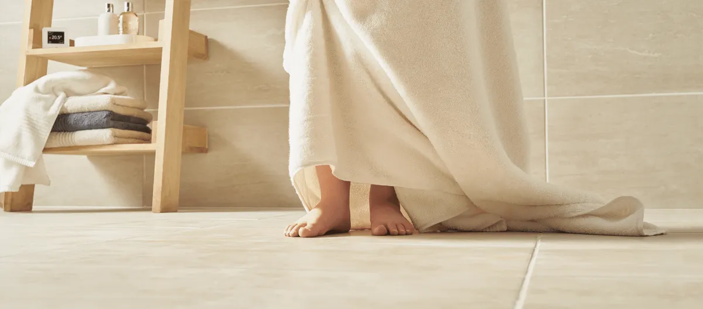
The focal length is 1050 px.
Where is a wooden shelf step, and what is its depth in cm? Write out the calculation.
Pixel: (119, 53)
Endpoints: (27, 54), (208, 48)
Size in pixels = sqrt((208 - 27)**2 + (54 - 48)**2) = 181 px
Actual size ~ 47.3 cm
Distance = focal length * actual size / size in pixels = 1050 * 47.3 / 181 = 274.4 cm
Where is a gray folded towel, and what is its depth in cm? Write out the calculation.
Pixel: (99, 122)
Endpoints: (55, 122), (147, 122)
Size in pixels = 147 - 55 = 92 px
Actual size ~ 23.1 cm
Distance = focal length * actual size / size in pixels = 1050 * 23.1 / 92 = 263.6 cm
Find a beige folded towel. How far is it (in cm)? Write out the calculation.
Pixel: (96, 137)
Endpoints: (47, 140), (150, 136)
Size in pixels = sqrt((150 - 47)**2 + (140 - 136)**2) = 103 px
Actual size ~ 25.6 cm
Distance = focal length * actual size / size in pixels = 1050 * 25.6 / 103 = 261.0 cm
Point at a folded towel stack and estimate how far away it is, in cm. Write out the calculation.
Pixel: (101, 121)
Endpoints: (51, 129), (151, 116)
Size in pixels = sqrt((151 - 51)**2 + (129 - 116)**2) = 101 px
Actual size ~ 25.1 cm
Distance = focal length * actual size / size in pixels = 1050 * 25.1 / 101 = 260.9 cm
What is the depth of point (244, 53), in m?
2.80
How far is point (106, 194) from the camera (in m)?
2.91
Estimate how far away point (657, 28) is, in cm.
252.0
